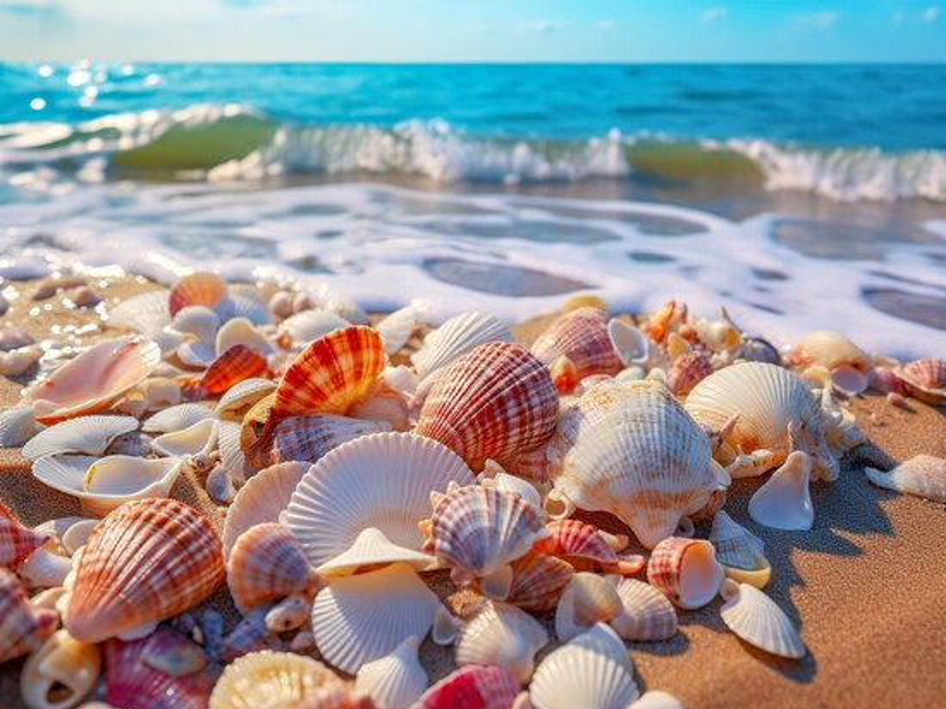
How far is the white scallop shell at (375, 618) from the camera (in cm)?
23.1
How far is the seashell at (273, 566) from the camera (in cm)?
23.6
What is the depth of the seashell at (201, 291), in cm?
47.5
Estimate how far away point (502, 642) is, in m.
0.223
